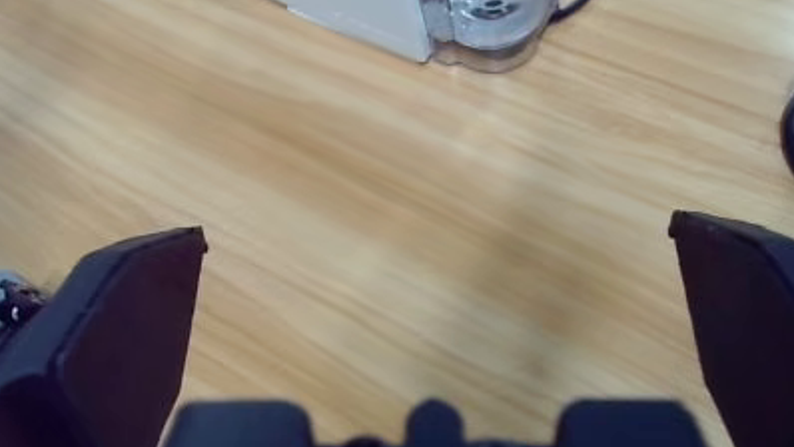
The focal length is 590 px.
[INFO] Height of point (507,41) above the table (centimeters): 2.9
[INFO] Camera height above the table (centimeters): 35.0
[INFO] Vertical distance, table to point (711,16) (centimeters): 0.0
